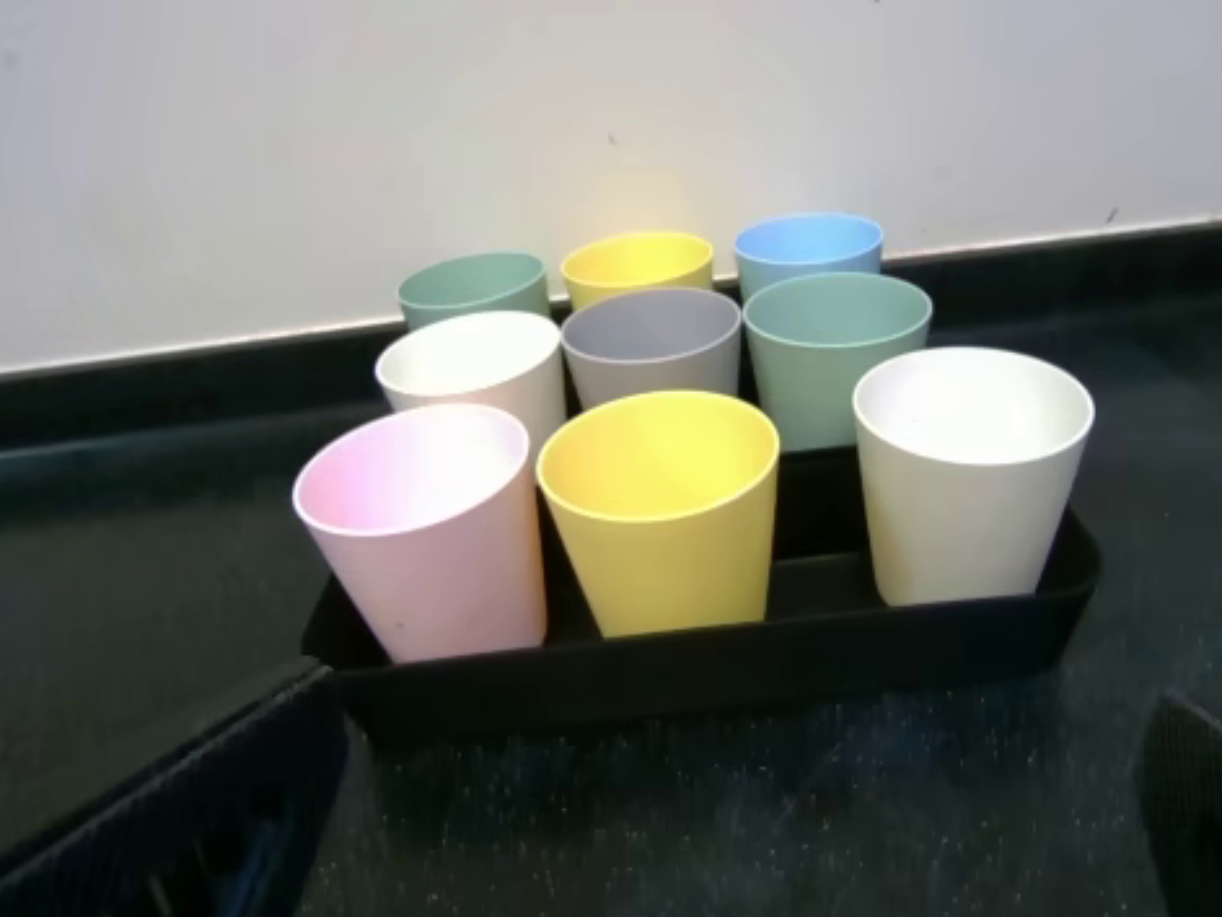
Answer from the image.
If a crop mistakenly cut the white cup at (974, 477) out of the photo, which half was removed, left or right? right
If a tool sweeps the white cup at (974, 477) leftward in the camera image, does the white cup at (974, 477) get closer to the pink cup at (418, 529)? yes
